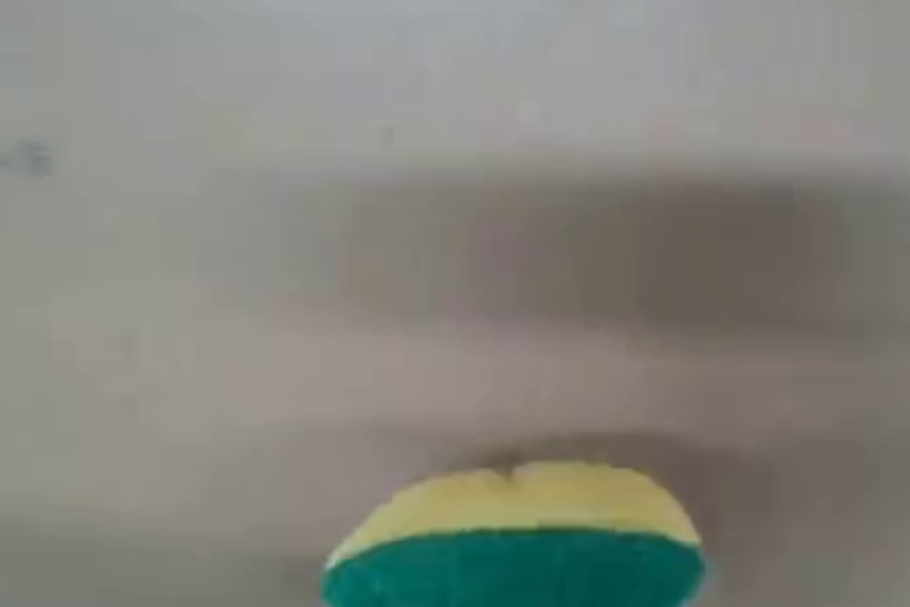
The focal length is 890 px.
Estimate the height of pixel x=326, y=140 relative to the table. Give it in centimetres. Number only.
0.0

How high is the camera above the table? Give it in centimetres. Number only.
17.8

